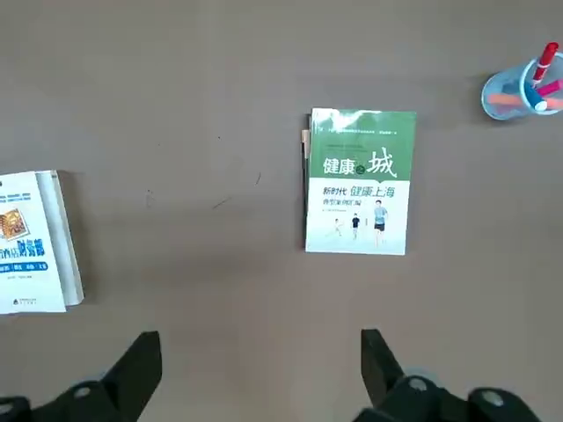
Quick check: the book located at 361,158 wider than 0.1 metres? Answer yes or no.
yes
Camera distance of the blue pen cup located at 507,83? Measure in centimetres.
54.7 centimetres
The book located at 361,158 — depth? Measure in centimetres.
56.3 centimetres
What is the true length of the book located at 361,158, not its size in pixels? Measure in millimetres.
238 millimetres
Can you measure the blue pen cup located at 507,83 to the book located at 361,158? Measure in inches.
10.4 inches
